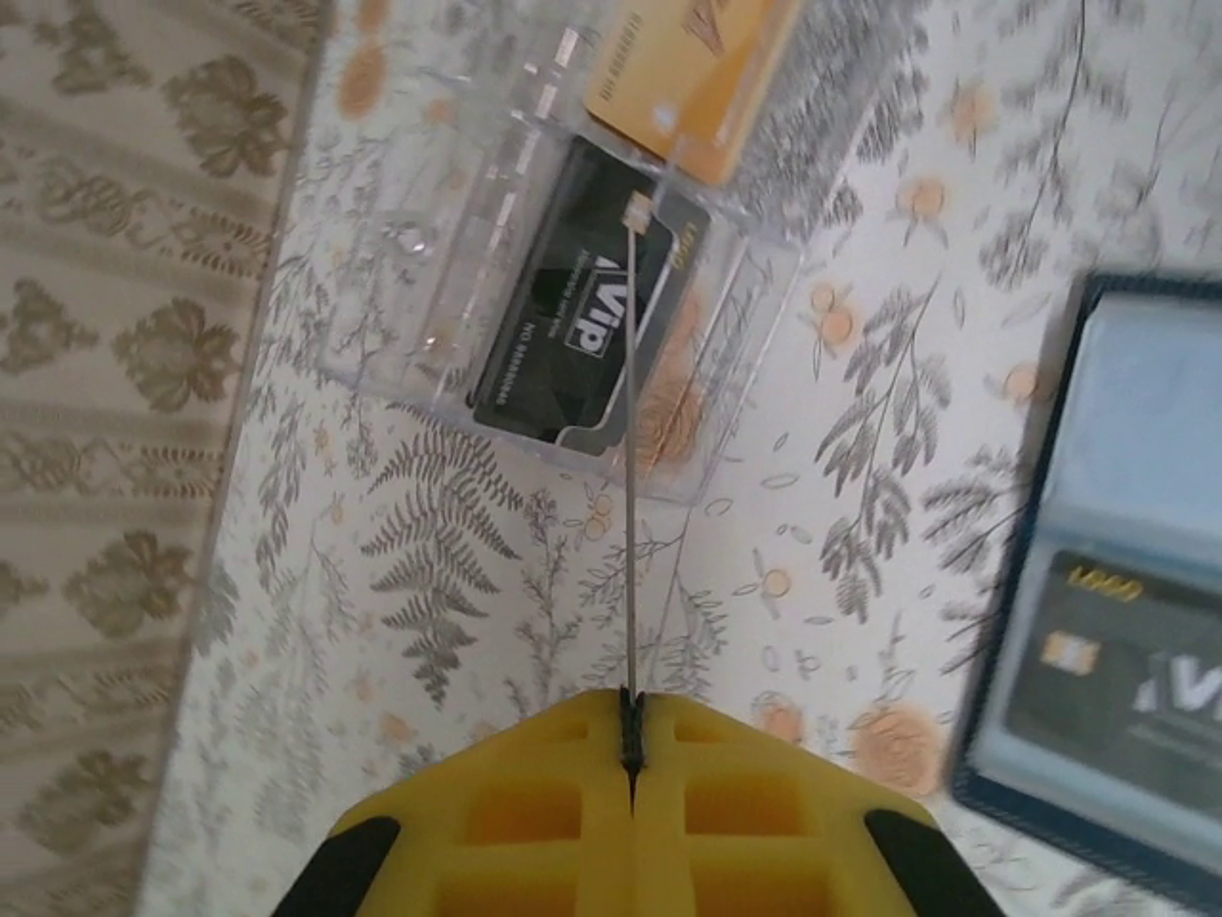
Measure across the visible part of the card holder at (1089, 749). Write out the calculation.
Real span ≈ 15.7 cm
Edge pixels: (1086, 283), (1086, 858)
Span in pixels = 858 - 283 = 575 px
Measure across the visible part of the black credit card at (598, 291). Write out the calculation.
Real span ≈ 9.1 cm
Edge pixels: (539, 440), (645, 175)
Span in pixels = sqrt((645 - 539)^2 + (440 - 175)^2) = 285 px
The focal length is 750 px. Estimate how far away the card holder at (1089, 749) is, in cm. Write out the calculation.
Depth = focal length * real span / span in pixels = 750 * 15.7 / 575 = 20.5 cm
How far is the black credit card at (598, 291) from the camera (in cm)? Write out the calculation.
Depth = focal length * real span / span in pixels = 750 * 9.1 / 285 = 23.9 cm
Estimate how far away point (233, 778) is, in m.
0.41
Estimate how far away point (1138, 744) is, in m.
0.19
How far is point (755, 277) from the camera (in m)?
0.27
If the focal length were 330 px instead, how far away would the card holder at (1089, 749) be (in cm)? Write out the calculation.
Depth = focal length * real span / span in pixels = 330 * 15.7 / 575 = 9.0 cm
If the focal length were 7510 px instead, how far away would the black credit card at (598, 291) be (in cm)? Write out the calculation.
Depth = focal length * real span / span in pixels = 7510 * 9.1 / 285 = 239.8 cm
